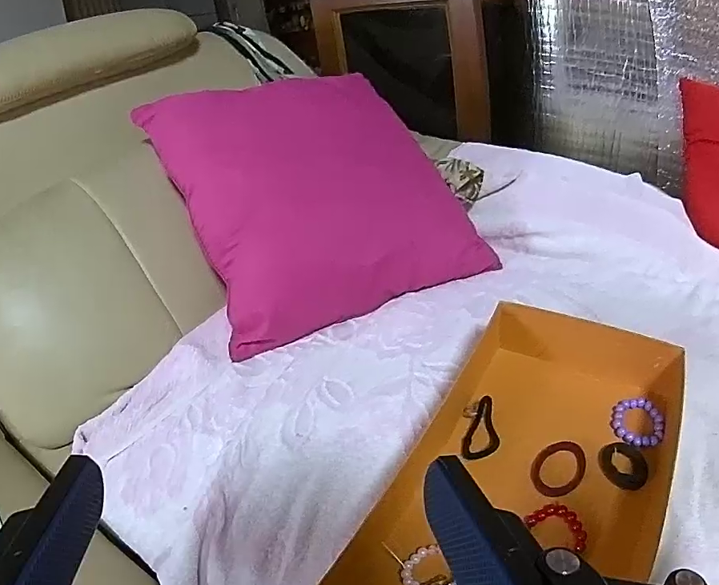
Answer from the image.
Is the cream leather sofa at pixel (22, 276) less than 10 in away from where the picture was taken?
No.
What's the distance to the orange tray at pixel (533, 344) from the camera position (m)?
Approx. 0.484 m.
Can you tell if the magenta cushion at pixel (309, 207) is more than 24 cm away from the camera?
Yes.
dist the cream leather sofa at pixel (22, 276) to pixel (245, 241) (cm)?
Approx. 26.9 cm.
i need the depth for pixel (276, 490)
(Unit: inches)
Approx. 15.6 in.
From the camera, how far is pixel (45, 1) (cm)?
Approx. 295.7 cm.
